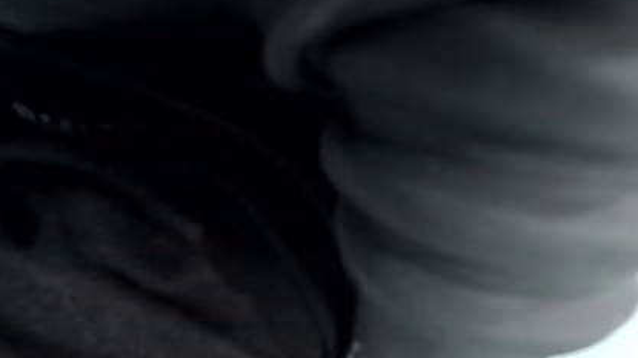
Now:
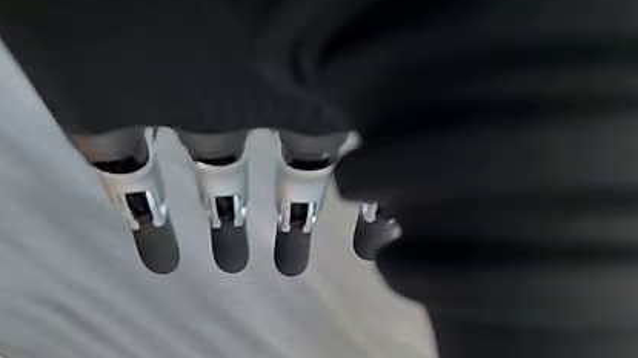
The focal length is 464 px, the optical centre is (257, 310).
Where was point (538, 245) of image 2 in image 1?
on the gripper
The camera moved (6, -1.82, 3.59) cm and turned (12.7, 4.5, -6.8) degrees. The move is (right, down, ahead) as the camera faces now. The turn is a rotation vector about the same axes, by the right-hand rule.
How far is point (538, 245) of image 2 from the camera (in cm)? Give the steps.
Match in image 1: it moves with the camera, so can't triangulate
Estimated depth: about 5.8 cm
